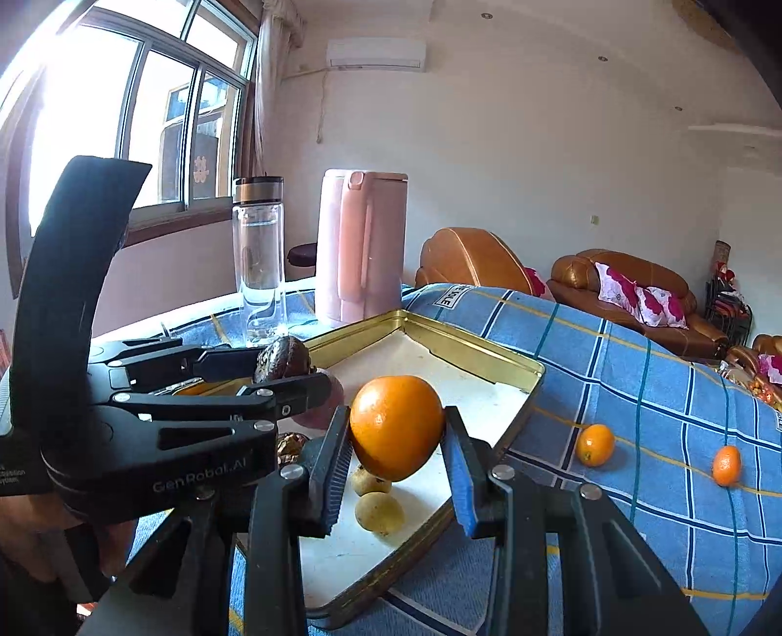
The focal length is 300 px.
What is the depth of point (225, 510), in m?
0.061
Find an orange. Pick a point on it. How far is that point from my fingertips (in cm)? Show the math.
Where the fingertips would meet: at (396, 419), depth ~ 12.9 cm
Orange: at (397, 420), depth ~ 9.7 cm
Ahead = object depth - fingertip depth = 9.7 - 12.9 = -3.2 cm
Right of the fingertips ~ 0.0 cm
Down from the fingertips ~ -0.9 cm
Distance = sqrt(ahead**2 + right**2 + down**2) = sqrt((-3.2)**2 + 0.0**2 + (-0.9)**2) = 3.3 cm
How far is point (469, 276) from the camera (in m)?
1.237
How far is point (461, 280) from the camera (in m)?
1.351
